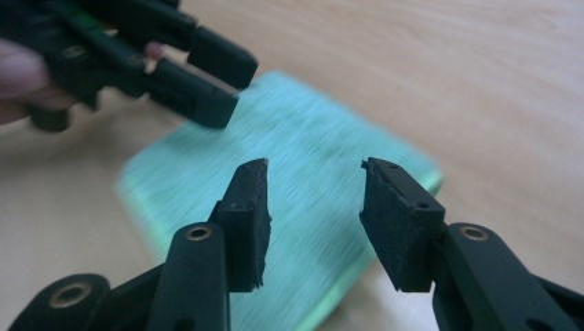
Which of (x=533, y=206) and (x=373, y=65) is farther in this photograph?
(x=373, y=65)

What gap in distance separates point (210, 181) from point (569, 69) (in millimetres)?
231

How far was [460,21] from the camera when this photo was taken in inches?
9.58

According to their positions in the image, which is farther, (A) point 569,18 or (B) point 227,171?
(A) point 569,18

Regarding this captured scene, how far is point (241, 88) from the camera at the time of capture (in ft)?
0.619

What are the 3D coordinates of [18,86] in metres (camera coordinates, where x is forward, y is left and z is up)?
(0.131, 0.121, 0.035)

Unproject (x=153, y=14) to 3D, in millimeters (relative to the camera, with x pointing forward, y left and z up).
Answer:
(169, 78, 86)

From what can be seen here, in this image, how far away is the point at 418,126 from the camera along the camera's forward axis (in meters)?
0.182

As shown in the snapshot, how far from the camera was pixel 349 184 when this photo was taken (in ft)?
0.441

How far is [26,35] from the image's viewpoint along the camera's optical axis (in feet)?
0.400

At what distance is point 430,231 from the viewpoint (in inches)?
2.77

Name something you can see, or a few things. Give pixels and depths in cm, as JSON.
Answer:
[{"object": "cloth", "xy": [310, 130], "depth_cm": 16.3}]

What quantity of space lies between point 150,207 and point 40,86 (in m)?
0.073

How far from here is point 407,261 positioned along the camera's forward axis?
7.4 centimetres

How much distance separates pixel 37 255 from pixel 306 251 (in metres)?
0.163

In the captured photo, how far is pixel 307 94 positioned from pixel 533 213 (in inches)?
5.05

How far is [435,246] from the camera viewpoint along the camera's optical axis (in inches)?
2.74

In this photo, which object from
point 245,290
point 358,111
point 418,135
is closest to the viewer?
point 245,290
